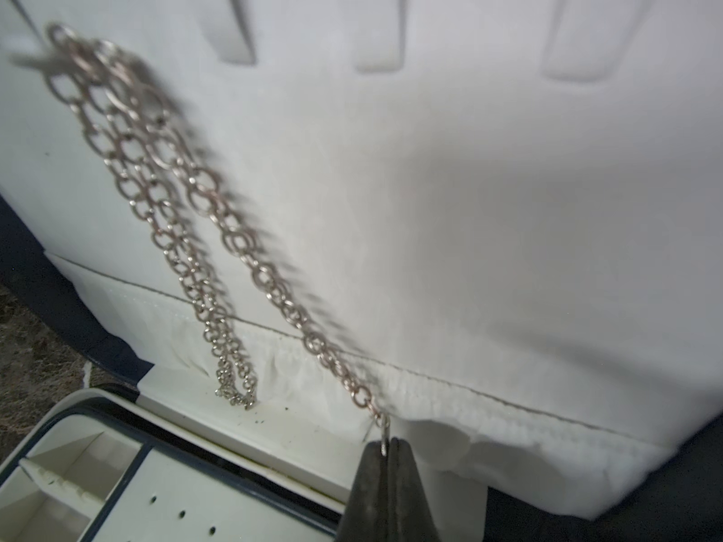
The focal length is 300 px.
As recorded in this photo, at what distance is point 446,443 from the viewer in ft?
0.318

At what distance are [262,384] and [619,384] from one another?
0.119 metres

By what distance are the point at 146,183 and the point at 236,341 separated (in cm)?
5.8

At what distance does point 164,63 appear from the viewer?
59 mm

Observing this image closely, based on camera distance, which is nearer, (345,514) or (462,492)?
(345,514)

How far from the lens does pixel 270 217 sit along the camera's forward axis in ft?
0.239

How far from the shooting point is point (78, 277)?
0.142 metres

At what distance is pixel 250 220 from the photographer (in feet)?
0.247

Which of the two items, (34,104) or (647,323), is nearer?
(647,323)

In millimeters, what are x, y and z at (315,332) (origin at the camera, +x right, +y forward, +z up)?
(-14, 94, -18)

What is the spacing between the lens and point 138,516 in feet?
0.404

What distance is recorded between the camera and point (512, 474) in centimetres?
9.3

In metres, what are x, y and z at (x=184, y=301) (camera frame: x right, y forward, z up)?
(-0.065, 0.117, -0.011)

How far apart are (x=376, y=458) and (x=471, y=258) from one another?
0.183 feet

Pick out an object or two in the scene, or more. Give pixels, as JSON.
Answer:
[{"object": "chain", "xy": [264, 276]}]

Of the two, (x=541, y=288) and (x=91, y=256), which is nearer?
(x=541, y=288)

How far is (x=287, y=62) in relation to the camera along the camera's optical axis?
0.051 m

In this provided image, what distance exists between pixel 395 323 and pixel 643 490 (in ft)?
0.259
